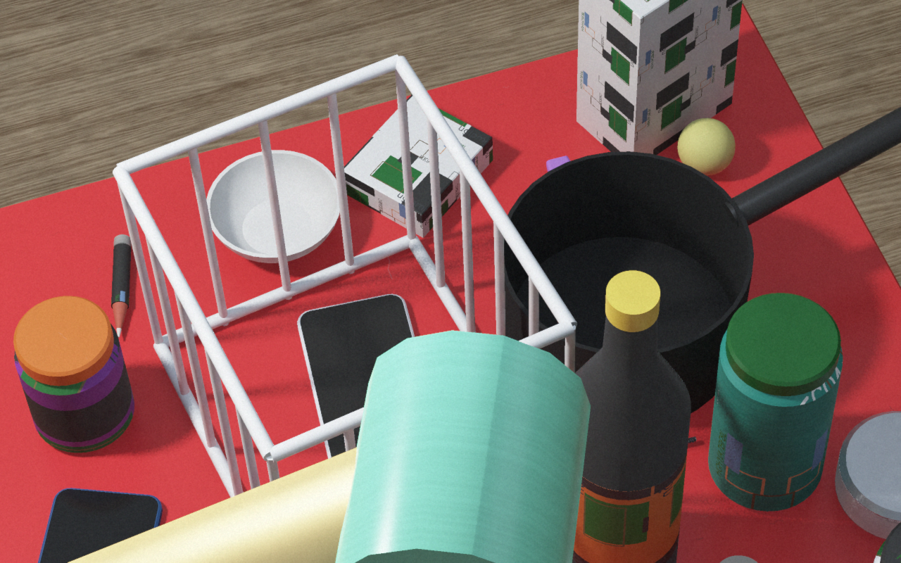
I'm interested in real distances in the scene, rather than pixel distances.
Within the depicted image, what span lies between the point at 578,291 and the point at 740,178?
0.160 metres

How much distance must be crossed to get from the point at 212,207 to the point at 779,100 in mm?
433

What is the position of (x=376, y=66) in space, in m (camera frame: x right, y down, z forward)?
(-0.048, -0.140, 1.538)

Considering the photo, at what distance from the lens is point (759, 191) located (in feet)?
5.265

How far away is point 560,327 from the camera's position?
1.413m

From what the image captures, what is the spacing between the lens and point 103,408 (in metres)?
1.577

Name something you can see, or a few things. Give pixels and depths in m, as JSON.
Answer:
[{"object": "bowl", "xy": [251, 209], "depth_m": 1.728}, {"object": "pot", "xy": [659, 239], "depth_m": 1.696}]

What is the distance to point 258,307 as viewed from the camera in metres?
1.672

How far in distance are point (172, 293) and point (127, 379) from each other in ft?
0.362

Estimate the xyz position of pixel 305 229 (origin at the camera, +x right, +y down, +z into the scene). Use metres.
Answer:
(-0.105, -0.037, 1.715)

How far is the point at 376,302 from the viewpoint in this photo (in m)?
1.671

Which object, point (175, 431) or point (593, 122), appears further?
point (593, 122)

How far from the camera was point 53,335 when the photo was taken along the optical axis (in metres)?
1.553

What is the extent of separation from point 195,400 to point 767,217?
434 mm

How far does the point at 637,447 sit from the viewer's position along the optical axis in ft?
4.518

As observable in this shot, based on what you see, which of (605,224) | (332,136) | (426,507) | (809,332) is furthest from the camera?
(605,224)

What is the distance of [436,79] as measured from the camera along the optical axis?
2923 millimetres
